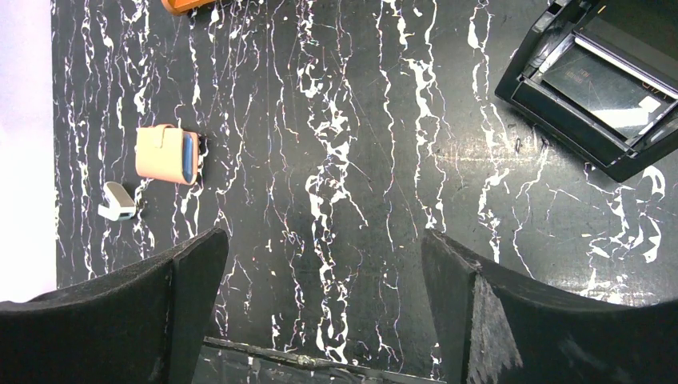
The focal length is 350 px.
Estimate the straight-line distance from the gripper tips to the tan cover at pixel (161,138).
42.4 centimetres
